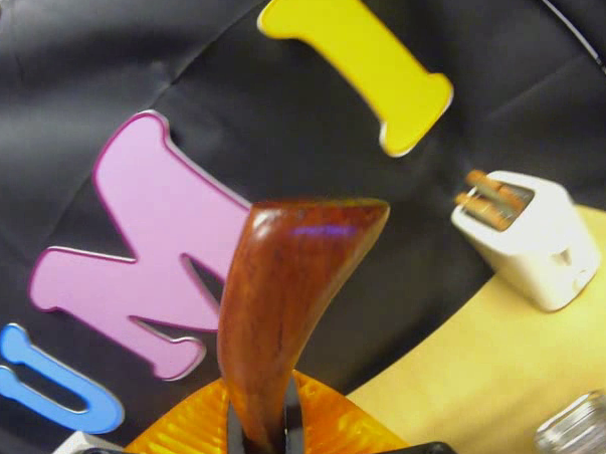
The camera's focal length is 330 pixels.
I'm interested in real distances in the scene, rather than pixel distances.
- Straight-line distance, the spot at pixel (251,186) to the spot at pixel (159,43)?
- 246 mm
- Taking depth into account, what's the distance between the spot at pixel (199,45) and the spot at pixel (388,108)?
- 259 mm
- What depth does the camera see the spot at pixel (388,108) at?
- 395 mm
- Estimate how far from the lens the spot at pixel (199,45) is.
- 326 mm
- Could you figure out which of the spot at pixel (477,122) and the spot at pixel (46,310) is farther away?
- The spot at pixel (477,122)
